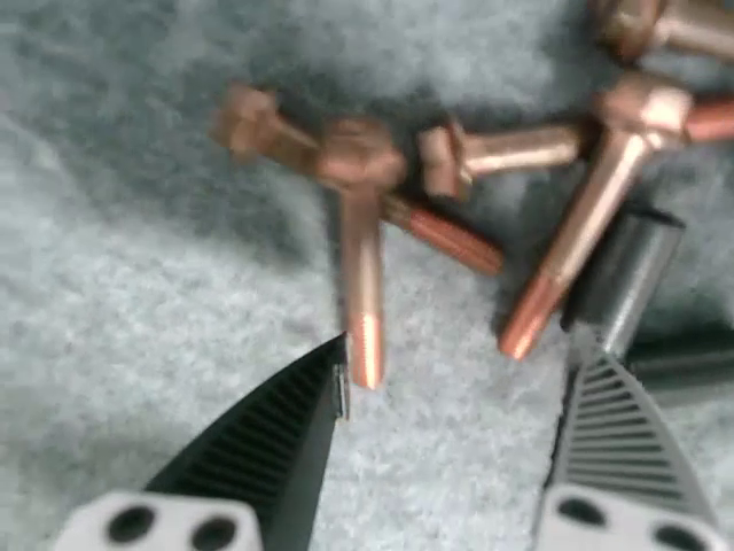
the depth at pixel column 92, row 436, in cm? Approx. 16.1 cm.
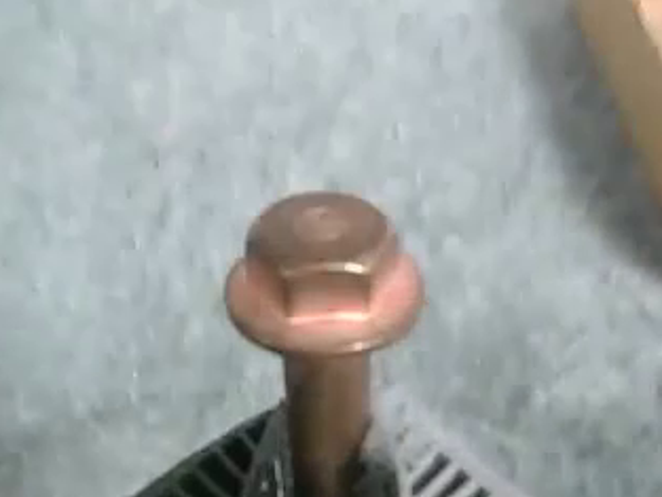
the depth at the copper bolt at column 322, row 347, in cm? Approx. 10.5 cm.
